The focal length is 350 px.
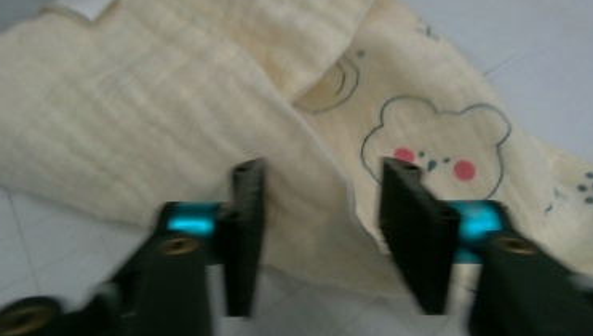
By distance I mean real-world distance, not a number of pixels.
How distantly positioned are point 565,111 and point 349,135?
0.123 m

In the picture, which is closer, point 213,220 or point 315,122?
point 213,220

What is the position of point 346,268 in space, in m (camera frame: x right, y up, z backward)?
(0.014, -0.028, -0.097)

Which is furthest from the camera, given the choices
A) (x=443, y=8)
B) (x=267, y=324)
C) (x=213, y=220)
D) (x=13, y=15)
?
(x=443, y=8)

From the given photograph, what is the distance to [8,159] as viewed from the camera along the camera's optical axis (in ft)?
0.425

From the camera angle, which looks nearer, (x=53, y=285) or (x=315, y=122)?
(x=53, y=285)

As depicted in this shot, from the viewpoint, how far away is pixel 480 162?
0.151m

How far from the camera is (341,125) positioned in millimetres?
165

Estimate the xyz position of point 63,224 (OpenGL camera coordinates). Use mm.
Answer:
(-90, -22, -131)

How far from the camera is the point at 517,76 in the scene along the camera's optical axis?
0.678 ft

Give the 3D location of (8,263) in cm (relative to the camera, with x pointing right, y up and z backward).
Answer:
(-10.3, -3.4, -12.1)

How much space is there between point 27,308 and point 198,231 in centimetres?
3.1

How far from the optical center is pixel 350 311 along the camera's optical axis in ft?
0.390

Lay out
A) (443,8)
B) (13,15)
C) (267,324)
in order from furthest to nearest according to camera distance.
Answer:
(443,8), (13,15), (267,324)

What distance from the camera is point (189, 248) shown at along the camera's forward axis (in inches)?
2.57

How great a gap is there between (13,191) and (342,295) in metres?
0.138

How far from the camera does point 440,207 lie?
3.01 inches

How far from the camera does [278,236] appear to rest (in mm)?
104

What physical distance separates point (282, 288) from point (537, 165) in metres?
0.117

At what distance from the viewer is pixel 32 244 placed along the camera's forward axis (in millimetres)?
126

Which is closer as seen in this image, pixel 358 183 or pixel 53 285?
pixel 53 285

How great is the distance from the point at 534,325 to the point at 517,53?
8.65 inches

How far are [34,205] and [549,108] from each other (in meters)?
0.252
